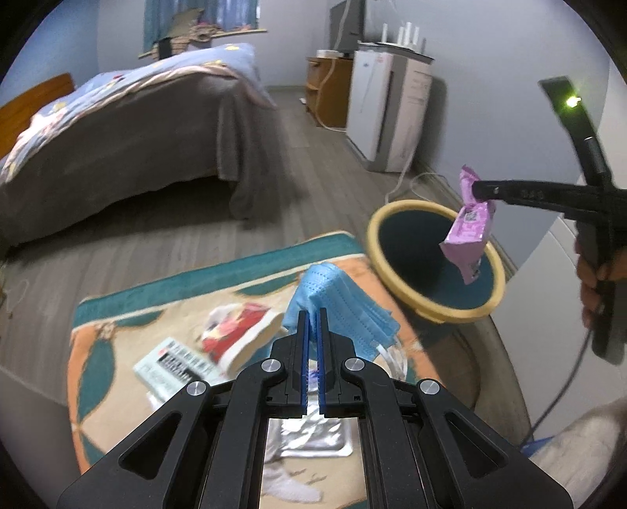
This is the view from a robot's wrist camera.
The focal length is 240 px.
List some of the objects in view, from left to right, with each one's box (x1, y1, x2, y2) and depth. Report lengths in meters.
wooden cabinet: [306, 58, 353, 128]; 1.212 m
white air purifier: [346, 44, 433, 173]; 0.746 m
trash bin: [367, 200, 505, 343]; 0.472 m

